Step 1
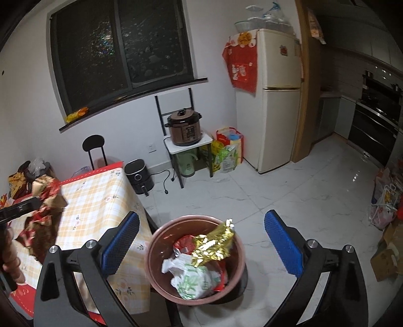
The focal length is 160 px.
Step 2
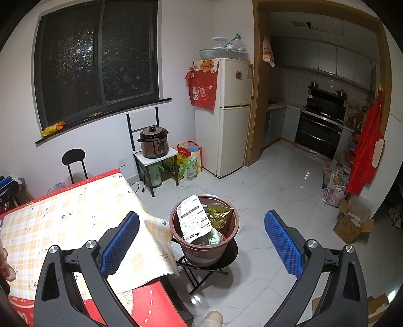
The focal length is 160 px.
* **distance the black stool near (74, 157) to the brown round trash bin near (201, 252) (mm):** 1226
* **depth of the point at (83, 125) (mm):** 1150
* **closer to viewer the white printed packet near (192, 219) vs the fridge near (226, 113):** white printed packet
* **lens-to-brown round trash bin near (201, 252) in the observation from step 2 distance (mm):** 484
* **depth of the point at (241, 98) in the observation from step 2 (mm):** 1517
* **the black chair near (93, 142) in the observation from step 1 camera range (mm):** 1040
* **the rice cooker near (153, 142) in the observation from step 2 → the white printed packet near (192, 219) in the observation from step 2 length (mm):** 1008
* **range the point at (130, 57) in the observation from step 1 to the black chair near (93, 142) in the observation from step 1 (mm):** 891
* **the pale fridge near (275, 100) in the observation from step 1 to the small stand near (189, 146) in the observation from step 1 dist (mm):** 816
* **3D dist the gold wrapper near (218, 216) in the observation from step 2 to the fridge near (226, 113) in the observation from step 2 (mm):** 1184
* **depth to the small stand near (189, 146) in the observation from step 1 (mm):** 1298
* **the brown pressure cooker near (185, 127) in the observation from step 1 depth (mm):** 1188
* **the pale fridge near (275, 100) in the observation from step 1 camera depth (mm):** 1073
